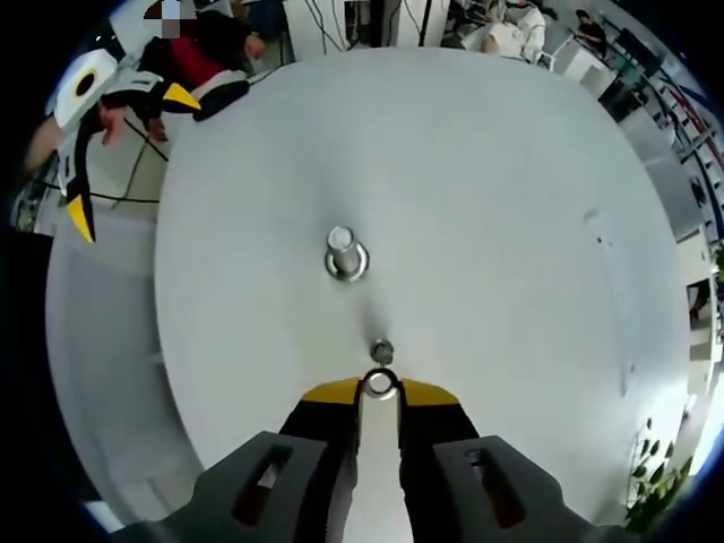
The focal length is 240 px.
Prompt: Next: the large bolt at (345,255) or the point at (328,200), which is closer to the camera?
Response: the large bolt at (345,255)

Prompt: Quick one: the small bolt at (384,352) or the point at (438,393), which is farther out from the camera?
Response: the small bolt at (384,352)

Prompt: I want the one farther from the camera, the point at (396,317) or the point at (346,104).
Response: the point at (346,104)

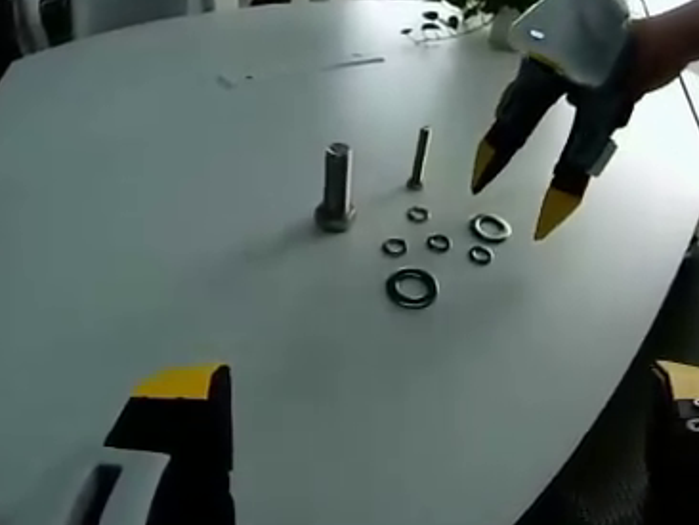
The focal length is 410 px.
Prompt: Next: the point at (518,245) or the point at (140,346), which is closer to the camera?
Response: the point at (140,346)

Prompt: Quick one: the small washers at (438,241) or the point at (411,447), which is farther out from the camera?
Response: the small washers at (438,241)

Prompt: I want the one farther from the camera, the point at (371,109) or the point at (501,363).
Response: the point at (371,109)

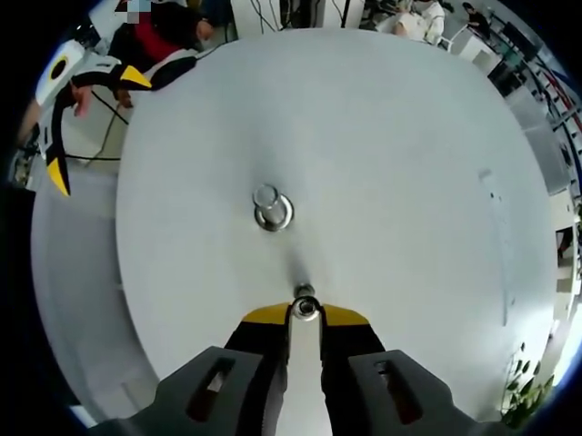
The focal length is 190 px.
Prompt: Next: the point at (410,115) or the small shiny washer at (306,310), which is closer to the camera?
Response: the small shiny washer at (306,310)

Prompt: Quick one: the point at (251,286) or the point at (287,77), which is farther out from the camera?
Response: the point at (287,77)

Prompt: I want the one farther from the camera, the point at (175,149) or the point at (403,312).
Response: the point at (175,149)

